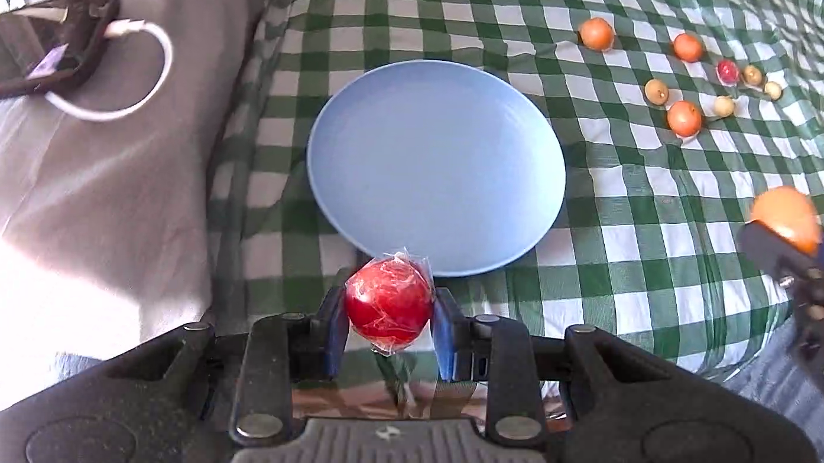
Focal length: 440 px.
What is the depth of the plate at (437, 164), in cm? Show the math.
Actual span ≈ 19.8 cm
Opposite edges: (313, 126), (560, 206)
Span in the image = sqrt((560 - 313)^2 + (206 - 126)^2) = 260 px
Depth = focal length * actual span / span in the image = 440 * 19.8 / 260 = 33.5 cm
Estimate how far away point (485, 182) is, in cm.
34.0
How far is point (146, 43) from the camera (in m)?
0.22
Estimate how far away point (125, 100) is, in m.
0.21
